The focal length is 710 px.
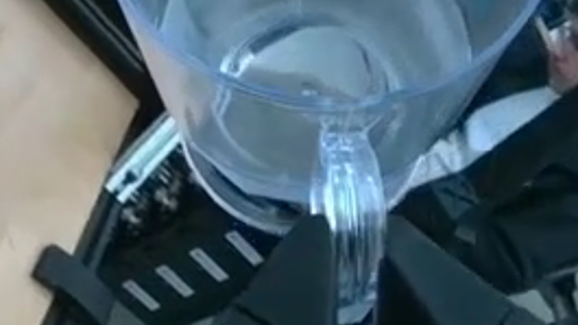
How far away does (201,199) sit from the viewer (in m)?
0.66

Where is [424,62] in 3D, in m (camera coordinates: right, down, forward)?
(0.027, -0.020, 0.141)

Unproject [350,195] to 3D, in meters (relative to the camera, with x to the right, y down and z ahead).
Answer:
(0.009, 0.005, 0.103)

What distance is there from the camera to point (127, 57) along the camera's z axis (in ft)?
1.91

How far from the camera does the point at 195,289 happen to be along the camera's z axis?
2.330 ft

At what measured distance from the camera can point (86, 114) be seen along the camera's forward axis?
1.736ft

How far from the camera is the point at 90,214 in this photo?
485mm

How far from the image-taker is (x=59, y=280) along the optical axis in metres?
0.42

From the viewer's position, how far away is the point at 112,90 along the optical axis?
57.4cm

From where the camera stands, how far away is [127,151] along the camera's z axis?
52.8cm

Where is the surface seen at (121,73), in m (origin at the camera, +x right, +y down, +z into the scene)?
(-0.140, -0.075, 0.585)

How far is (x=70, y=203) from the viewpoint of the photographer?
47.4 cm

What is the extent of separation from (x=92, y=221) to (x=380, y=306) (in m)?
0.42

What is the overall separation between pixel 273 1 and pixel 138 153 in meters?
0.40
